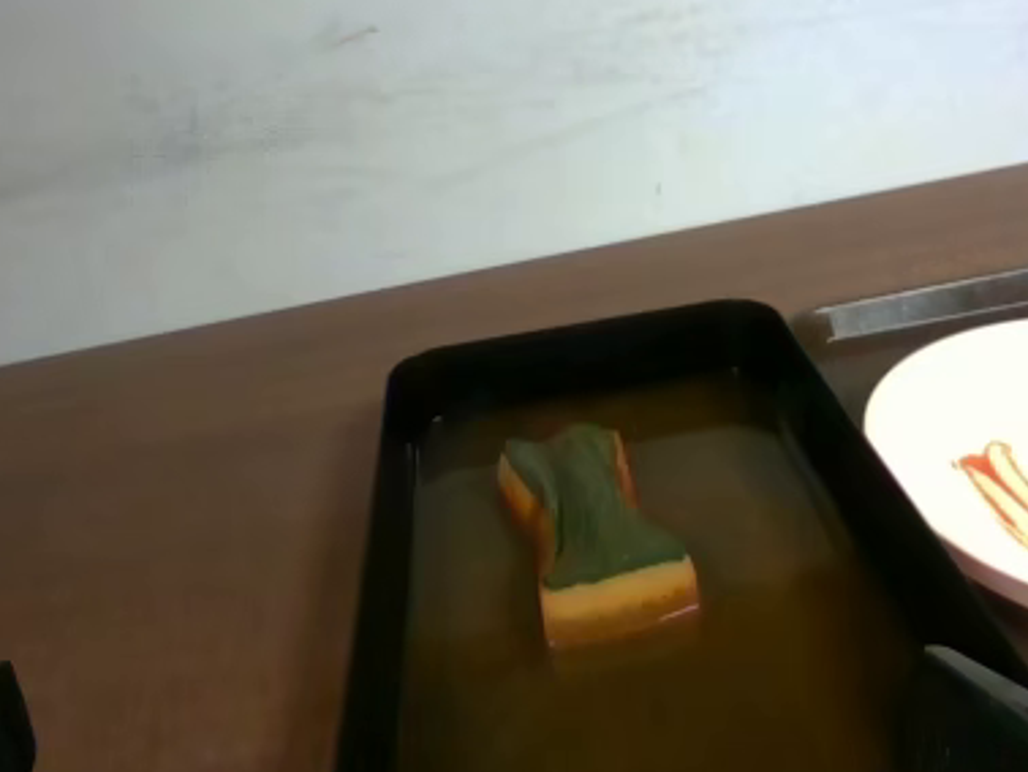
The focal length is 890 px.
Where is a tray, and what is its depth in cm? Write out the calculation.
Pixel: (700, 754)
Endpoints: (361, 589), (965, 586)
Size in the image = sqrt((965 - 361)^2 + (589 - 586)^2) = 604 px
Actual size ≈ 20.0 cm
Depth = focal length * actual size / size in the image = 890 * 20.0 / 604 = 29.5 cm
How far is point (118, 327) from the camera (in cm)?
64.1
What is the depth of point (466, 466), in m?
0.423
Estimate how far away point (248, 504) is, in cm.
43.7
